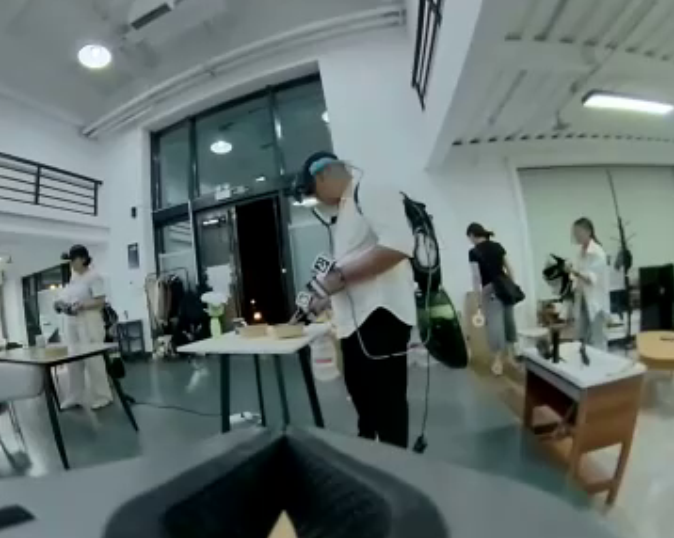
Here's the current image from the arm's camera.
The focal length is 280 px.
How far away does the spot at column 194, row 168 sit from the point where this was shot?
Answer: The depth is 4468 mm.
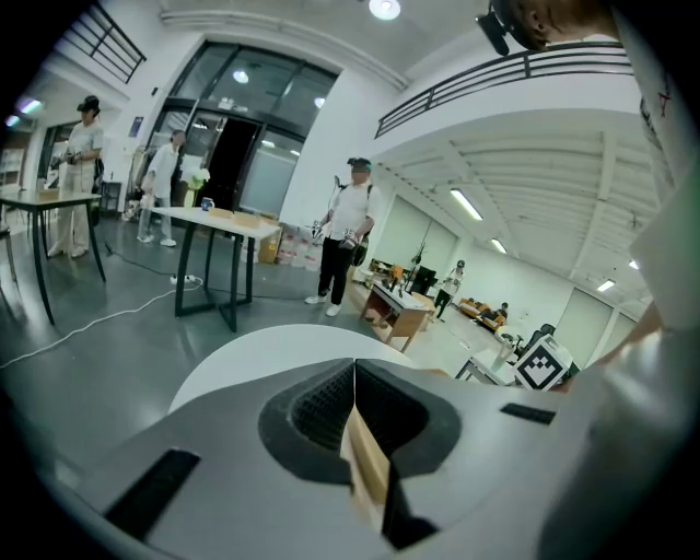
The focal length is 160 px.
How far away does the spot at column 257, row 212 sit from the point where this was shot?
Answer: The depth is 3048 mm.
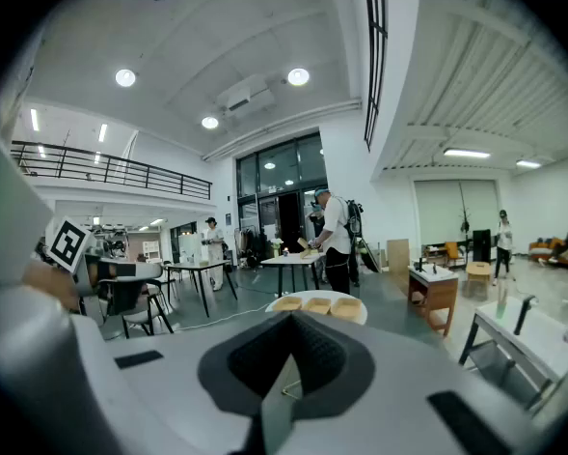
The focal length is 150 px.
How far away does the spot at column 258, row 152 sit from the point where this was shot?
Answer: The depth is 5344 mm.
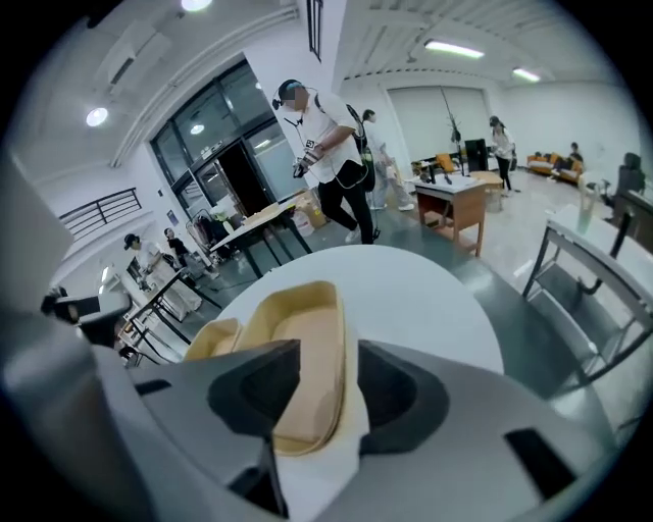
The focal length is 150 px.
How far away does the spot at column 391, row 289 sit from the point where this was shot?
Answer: The depth is 226 mm.
